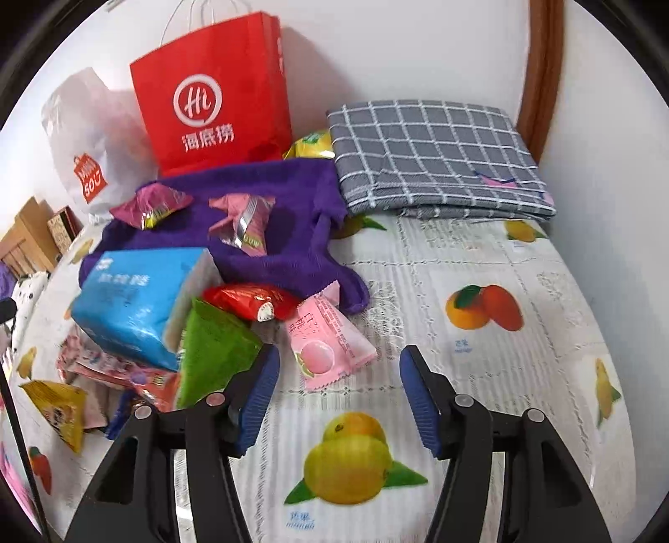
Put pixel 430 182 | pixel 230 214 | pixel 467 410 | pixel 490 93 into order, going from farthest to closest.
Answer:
pixel 490 93 → pixel 430 182 → pixel 230 214 → pixel 467 410

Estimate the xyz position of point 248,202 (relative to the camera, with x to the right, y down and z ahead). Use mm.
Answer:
(-91, -81, 236)

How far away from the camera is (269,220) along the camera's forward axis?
0.959 ft

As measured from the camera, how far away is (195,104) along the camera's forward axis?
0.26 meters

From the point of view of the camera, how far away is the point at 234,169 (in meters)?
0.34

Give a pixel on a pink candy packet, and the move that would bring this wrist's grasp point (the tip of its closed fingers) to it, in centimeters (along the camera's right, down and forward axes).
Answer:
[330, 342], offset (-0.8, 0.3, 4.3)

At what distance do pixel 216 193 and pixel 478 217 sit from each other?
0.38 metres

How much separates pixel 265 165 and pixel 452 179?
262 millimetres

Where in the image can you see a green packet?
(213, 346)

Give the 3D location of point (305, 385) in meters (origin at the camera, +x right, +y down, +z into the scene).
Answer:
(-0.024, 0.071, 0.171)

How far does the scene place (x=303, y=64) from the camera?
0.31 metres

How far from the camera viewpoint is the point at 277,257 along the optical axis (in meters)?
0.20

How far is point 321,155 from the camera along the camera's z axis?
33.6 cm

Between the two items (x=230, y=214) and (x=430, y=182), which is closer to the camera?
(x=230, y=214)

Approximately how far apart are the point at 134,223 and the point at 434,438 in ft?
1.31

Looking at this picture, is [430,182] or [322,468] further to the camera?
[430,182]

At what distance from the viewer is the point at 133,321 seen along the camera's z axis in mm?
139

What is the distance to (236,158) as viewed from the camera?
0.34 metres

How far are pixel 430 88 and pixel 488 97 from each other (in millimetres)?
126
